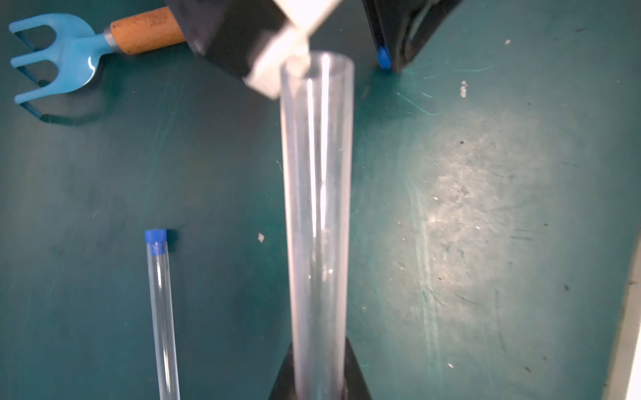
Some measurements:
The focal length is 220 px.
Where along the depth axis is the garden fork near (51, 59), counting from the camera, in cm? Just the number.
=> 18.3
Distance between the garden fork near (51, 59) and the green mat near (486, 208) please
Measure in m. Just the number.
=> 0.358
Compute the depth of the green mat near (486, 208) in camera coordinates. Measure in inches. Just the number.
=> 6.4
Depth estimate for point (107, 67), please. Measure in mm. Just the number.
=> 204
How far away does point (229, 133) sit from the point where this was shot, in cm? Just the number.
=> 18.8
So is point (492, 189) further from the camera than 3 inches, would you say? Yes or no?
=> yes
